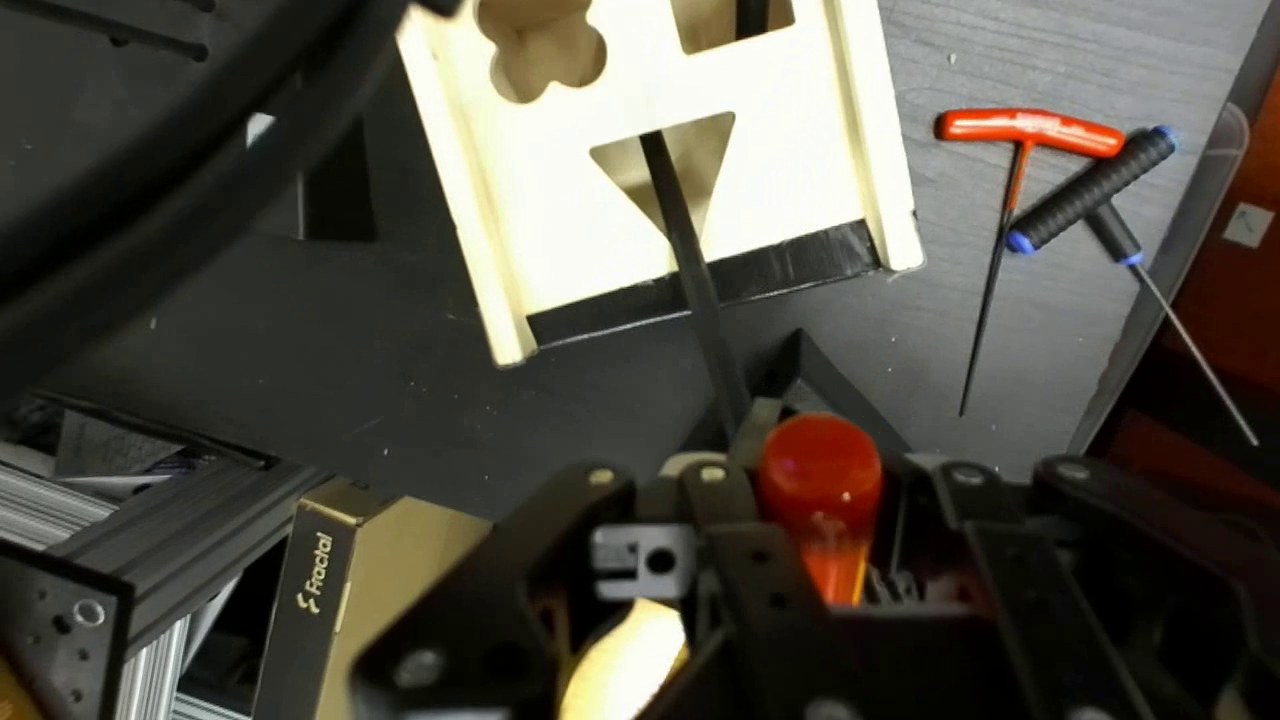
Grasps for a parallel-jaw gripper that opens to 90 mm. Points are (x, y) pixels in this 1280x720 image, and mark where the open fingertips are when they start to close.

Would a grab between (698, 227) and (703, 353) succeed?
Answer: No

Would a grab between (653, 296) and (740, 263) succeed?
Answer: Yes

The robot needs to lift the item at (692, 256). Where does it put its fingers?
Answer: [[661, 300], [732, 263]]

